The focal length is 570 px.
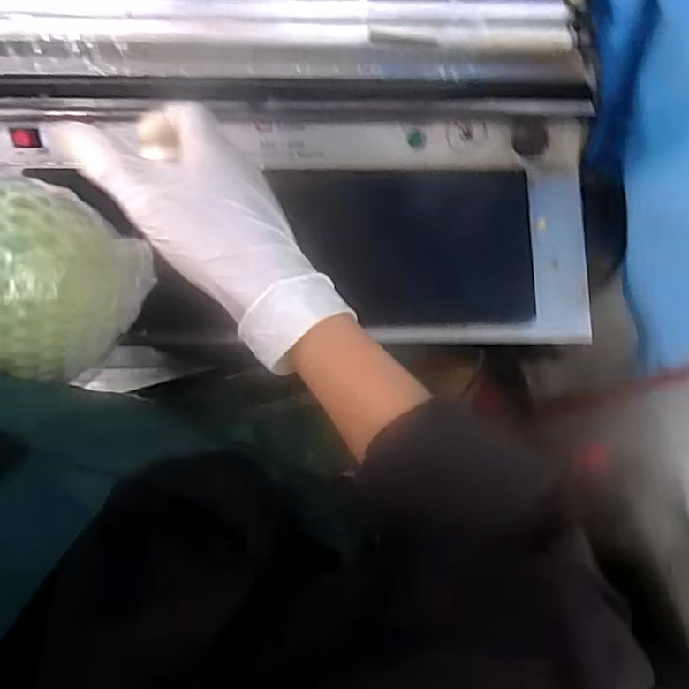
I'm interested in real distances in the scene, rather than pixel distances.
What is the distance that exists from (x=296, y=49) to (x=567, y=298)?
280 mm

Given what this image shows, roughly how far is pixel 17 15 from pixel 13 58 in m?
0.035

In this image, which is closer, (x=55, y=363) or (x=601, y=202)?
(x=55, y=363)

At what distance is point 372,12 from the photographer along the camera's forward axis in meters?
0.424

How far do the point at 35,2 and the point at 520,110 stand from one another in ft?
1.219

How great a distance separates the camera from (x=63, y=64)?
1.421ft

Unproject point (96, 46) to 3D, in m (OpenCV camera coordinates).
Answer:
(-0.175, -0.218, 0.434)

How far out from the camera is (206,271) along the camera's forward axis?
26.6cm

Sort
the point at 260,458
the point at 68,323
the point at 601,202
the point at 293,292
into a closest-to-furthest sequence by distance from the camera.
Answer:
1. the point at 293,292
2. the point at 68,323
3. the point at 260,458
4. the point at 601,202

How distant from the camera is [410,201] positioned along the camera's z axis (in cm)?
46.2

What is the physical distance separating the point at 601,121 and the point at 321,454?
0.407m

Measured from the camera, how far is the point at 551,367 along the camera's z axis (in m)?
0.697

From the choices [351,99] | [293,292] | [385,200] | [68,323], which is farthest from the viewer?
[385,200]

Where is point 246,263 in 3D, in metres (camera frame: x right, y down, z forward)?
(-0.041, -0.037, 0.263)

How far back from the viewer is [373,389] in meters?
0.262

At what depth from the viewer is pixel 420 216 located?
0.467 meters

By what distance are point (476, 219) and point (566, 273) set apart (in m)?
0.085

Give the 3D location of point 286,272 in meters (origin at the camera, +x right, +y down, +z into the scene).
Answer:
(-0.023, -0.033, 0.264)

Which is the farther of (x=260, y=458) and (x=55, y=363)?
(x=260, y=458)

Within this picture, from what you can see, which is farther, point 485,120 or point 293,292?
point 485,120

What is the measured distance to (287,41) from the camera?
1.411 feet

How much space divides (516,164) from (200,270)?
29.6 cm

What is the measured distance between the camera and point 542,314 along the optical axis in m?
0.432
